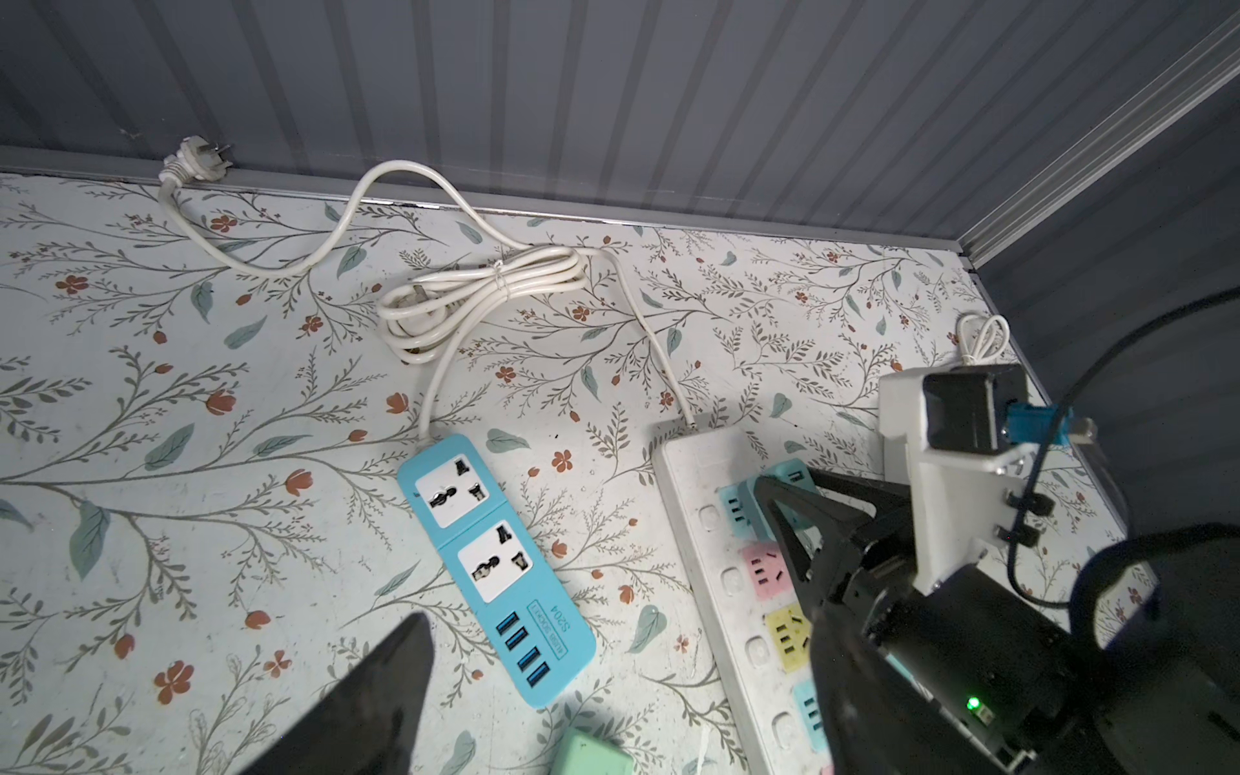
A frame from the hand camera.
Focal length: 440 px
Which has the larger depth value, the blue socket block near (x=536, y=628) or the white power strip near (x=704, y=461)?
the white power strip

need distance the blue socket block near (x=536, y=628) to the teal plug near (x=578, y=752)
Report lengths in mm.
about 64 mm

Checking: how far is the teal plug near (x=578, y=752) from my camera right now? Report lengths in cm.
about 24.2 cm

